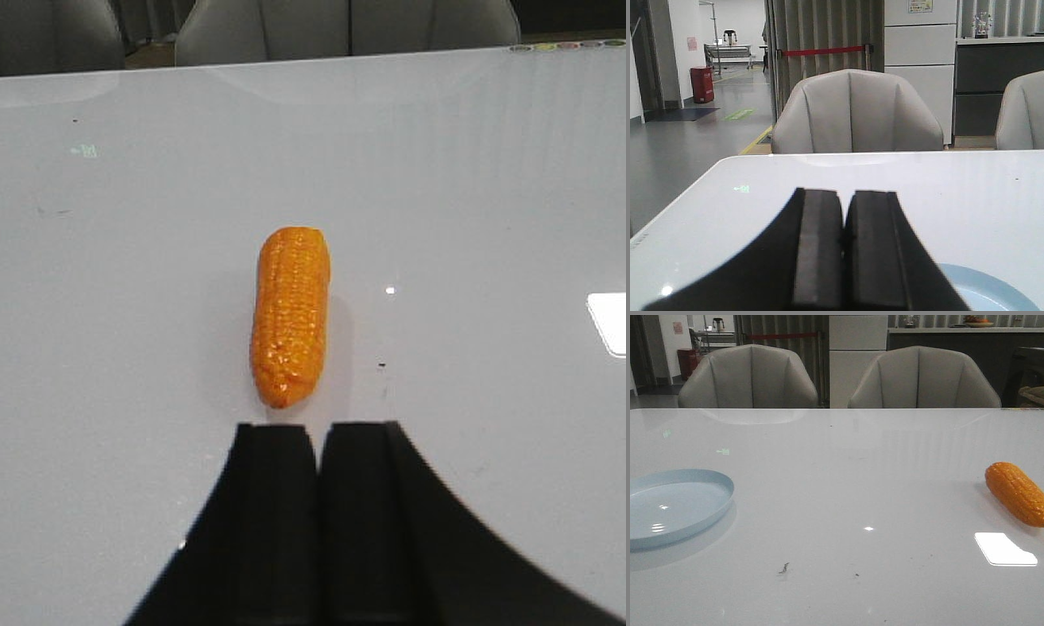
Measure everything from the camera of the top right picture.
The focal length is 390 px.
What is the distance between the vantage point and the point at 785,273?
7.8 centimetres

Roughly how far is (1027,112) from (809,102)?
1.989ft

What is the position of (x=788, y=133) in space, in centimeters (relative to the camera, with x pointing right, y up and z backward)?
(-13.6, 6.3, -109.4)

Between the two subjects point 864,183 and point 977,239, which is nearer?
point 977,239

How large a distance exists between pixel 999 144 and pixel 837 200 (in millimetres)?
958

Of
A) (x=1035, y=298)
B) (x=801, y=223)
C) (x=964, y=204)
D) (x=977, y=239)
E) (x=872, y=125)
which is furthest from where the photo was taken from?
(x=872, y=125)

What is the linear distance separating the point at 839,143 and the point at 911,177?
44.6 cm

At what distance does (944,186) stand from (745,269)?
2.203 ft

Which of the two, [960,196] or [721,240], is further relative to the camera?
[960,196]

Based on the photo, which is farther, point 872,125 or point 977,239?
point 872,125

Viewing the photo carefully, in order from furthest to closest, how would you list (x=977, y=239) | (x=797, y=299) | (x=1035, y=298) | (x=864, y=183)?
(x=864, y=183), (x=977, y=239), (x=1035, y=298), (x=797, y=299)

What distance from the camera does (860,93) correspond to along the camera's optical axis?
1187 mm

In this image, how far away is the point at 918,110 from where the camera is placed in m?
1.119

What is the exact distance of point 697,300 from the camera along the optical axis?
2.68 inches

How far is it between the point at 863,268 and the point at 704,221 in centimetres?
58.9

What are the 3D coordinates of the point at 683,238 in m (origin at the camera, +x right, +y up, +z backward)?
(-0.219, -0.117, -0.577)

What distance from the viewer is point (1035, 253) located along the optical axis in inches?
19.54

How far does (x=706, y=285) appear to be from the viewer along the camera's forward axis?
7.2 centimetres

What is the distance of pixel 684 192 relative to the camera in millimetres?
748

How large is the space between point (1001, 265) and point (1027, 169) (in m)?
0.375

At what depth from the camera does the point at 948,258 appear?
0.495 metres

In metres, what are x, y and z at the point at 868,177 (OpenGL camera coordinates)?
(0.062, -0.043, -0.780)

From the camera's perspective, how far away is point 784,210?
102 mm
